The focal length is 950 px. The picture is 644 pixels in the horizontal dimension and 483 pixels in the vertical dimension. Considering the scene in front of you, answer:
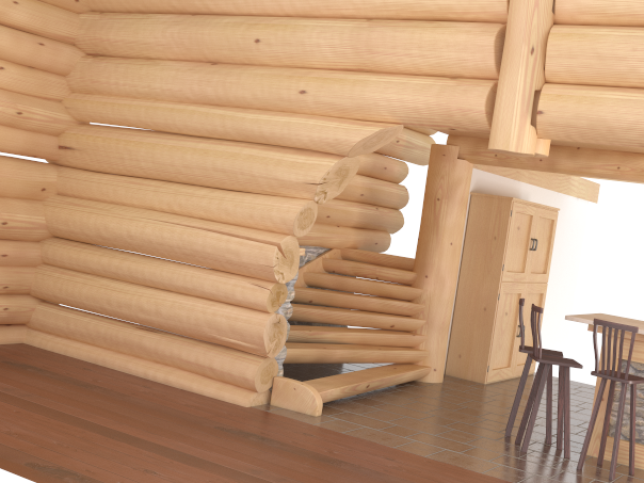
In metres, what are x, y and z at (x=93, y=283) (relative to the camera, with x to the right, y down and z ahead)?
(-2.39, 0.43, 10.02)

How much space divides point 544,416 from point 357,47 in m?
4.69

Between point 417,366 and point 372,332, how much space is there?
2.52 ft

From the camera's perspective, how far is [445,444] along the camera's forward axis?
27.7ft

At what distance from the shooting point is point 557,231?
50.2ft

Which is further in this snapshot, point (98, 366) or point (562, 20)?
point (98, 366)

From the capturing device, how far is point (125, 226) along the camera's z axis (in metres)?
9.65

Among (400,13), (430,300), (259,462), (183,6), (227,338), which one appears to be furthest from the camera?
(430,300)

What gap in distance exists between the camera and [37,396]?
26.7 feet

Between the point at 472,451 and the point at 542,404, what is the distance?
3.09 meters

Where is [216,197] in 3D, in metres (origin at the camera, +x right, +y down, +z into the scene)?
(-1.03, -0.43, 9.32)

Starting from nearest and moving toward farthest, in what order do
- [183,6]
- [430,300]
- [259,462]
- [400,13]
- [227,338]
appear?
1. [259,462]
2. [400,13]
3. [227,338]
4. [183,6]
5. [430,300]

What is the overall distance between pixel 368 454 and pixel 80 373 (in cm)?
316

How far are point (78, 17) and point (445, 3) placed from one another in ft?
14.4

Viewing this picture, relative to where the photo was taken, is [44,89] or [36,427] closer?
[36,427]

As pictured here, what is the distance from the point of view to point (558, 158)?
35.3ft

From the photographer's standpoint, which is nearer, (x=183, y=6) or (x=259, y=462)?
(x=259, y=462)

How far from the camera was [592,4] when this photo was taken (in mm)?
7324

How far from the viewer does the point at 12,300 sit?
1026 cm

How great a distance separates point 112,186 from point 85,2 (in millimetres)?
2063

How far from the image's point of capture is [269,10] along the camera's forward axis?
9084mm

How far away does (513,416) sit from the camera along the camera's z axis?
9.11 metres

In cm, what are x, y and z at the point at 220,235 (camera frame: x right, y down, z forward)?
(-97, -6, 907)
